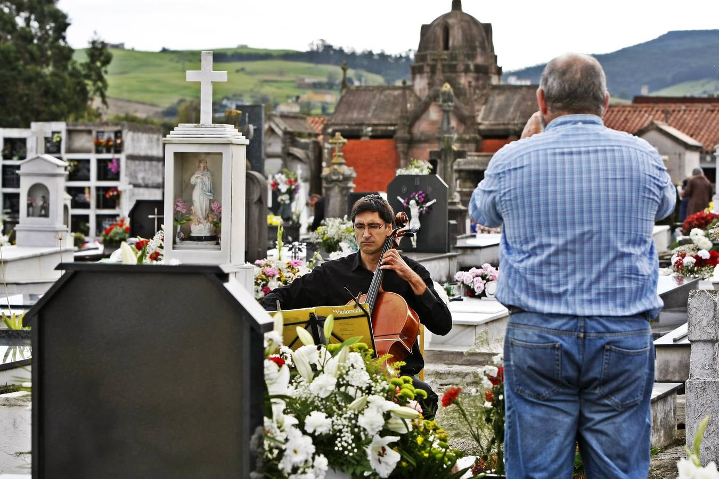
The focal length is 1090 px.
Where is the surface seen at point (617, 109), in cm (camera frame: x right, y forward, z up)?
(1090, 4584, 550)

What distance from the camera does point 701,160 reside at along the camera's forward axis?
1619 inches

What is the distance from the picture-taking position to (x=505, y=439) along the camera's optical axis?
134 inches

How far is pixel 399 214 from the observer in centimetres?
609

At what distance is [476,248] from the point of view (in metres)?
16.2

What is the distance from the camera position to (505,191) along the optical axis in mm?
3322

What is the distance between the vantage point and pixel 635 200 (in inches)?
128

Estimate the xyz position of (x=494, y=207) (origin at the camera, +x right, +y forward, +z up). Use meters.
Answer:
(0.42, 3.39, 0.10)

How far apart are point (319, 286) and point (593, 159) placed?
2.45 m

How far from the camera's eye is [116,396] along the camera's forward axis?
341 cm

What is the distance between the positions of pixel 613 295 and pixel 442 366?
6055mm

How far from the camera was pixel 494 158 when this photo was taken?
11.1 feet

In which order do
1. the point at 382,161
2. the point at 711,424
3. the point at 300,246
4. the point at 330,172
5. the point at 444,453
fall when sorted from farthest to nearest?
the point at 382,161 → the point at 330,172 → the point at 300,246 → the point at 711,424 → the point at 444,453

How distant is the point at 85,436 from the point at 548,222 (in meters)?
1.60

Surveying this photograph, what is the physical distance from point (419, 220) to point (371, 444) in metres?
11.7

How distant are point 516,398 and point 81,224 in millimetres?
24290

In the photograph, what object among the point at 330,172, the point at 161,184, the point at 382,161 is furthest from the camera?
the point at 382,161

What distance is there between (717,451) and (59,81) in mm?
46577

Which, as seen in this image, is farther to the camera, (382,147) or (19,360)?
(382,147)

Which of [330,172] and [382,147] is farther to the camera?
[382,147]

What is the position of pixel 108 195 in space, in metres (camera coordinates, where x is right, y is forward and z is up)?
(-6.06, 26.20, 1.07)

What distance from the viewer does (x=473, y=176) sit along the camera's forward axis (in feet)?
102

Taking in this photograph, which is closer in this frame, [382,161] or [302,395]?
[302,395]
